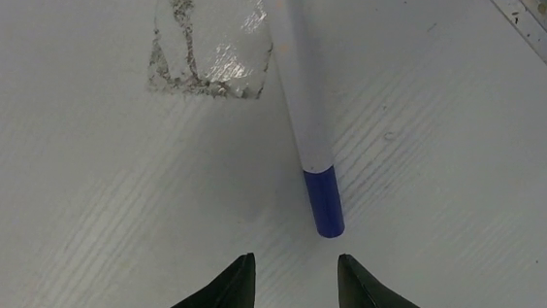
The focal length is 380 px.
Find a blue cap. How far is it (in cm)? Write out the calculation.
Pixel: (324, 201)
Edges: (312, 206), (339, 200)
Size in pixels = √((339 − 312)² + (206 − 200)²) = 28 px
Real size ≈ 1.2 cm
Depth = focal length × real size / size in pixels = 380 × 1.2 / 28 = 16.3 cm
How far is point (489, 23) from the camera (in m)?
0.150
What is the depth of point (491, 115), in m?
0.161
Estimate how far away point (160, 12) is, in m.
0.141
